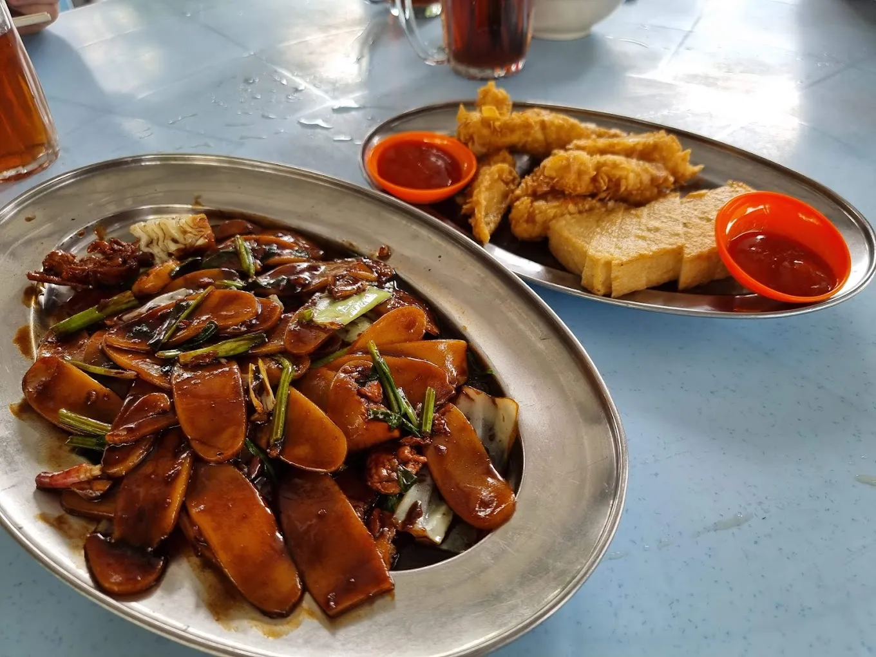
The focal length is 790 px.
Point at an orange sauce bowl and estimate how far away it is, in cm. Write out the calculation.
Location: (785, 228)
Opposite edges: (718, 213), (849, 265)
Span in pixels = sqrt((849 - 718)^2 + (265 - 213)^2) = 141 px
Actual span: about 7.2 cm
Distance from the camera = focal length * actual span / span in pixels = 790 * 7.2 / 141 = 40.3 cm
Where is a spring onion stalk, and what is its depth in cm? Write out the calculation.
Location: (216, 350)
Opposite edges: (160, 357), (267, 339)
Span in pixels = sqrt((267 - 160)^2 + (357 - 339)^2) = 109 px
Actual span: about 4.4 cm
Distance from the camera = focal length * actual span / span in pixels = 790 * 4.4 / 109 = 31.9 cm
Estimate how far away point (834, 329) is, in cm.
39.9
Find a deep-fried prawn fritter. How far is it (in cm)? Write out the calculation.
Location: (523, 131)
Opposite edges: (457, 129), (623, 134)
Span in pixels = sqrt((623 - 457)^2 + (134 - 129)^2) = 166 px
Actual span: about 10.0 cm
Distance from the camera = focal length * actual span / span in pixels = 790 * 10.0 / 166 = 47.6 cm
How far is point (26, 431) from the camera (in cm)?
30.0
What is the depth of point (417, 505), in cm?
30.0
